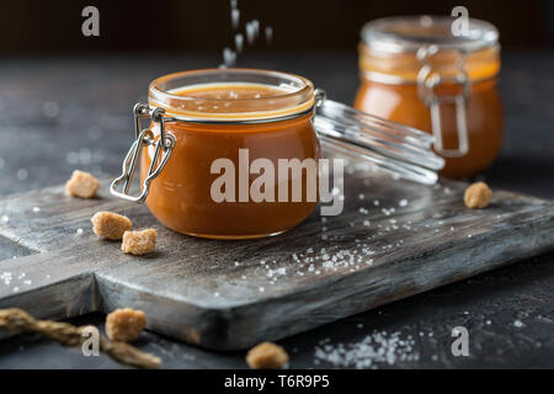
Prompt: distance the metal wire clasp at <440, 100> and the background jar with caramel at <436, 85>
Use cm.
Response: roughly 0.9 cm

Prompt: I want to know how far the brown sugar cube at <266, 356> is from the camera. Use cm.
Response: Depth: 55.1 cm.

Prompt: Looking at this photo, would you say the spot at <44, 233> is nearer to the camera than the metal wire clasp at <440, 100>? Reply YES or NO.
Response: YES

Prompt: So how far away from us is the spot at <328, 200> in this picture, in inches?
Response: I'd say 27.7 in.

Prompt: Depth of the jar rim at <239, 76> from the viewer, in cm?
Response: It's about 67.8 cm away.

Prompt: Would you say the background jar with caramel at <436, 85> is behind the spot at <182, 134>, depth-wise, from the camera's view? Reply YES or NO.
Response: YES

